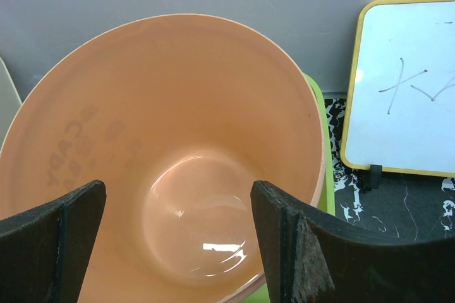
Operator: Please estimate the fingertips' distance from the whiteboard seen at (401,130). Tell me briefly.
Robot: Around 0.343 meters to the whiteboard.
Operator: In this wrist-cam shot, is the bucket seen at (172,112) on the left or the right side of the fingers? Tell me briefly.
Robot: Going by the photo, left.
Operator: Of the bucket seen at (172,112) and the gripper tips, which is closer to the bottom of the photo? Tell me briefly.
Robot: The gripper tips are nearer the bottom of the photo than the bucket seen at (172,112).
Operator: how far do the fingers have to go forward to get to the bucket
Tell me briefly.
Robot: 0.180 meters ahead.
